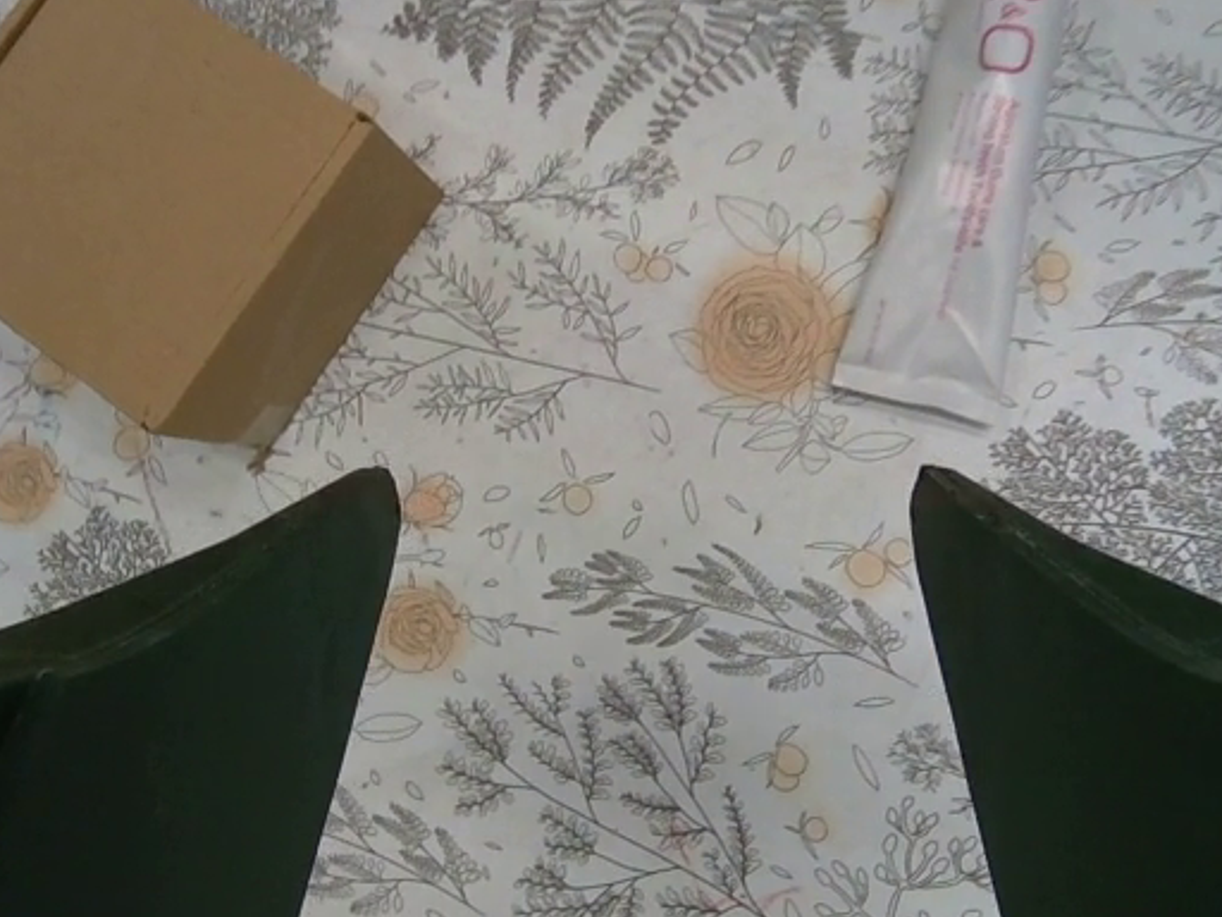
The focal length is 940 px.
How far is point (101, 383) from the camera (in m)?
0.246
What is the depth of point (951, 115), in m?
0.270
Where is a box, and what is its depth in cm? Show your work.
Position in the image: (144, 189)
Opposite edges: (50, 355), (263, 50)
Span in pixels = sqrt((263 - 50)^2 + (355 - 50)^2) = 372 px
Actual span: about 10.0 cm
Distance = focal length * actual span / span in pixels = 940 * 10.0 / 372 = 25.3 cm
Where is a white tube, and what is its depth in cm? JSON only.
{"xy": [929, 340], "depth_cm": 27.4}
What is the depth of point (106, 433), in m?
0.309
